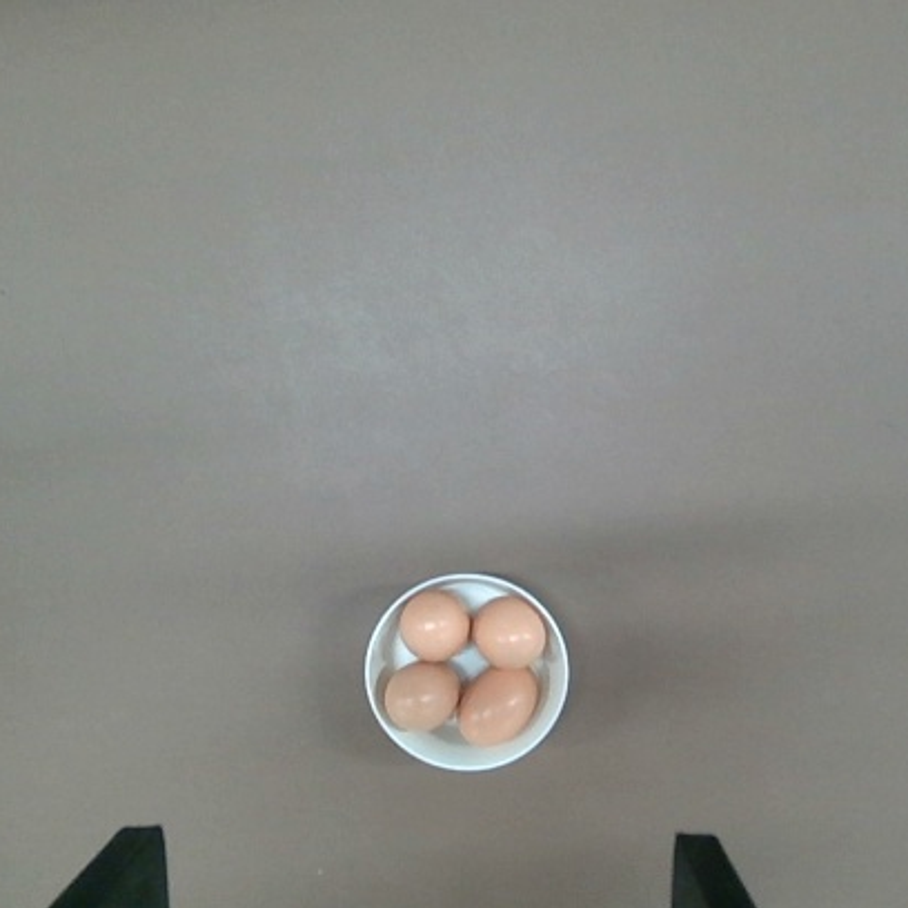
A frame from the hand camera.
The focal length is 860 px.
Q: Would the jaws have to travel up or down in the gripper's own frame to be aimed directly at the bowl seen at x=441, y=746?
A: Down.
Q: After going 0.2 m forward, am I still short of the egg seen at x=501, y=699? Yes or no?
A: Yes.
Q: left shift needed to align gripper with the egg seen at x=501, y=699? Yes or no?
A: No.
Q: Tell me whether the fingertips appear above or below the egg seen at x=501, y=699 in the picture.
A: Below.
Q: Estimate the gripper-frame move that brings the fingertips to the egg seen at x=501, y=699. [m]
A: Right by 0.024 m / down by 0.075 m / forward by 0.336 m.
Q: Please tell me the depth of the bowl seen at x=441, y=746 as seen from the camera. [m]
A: 0.526 m.
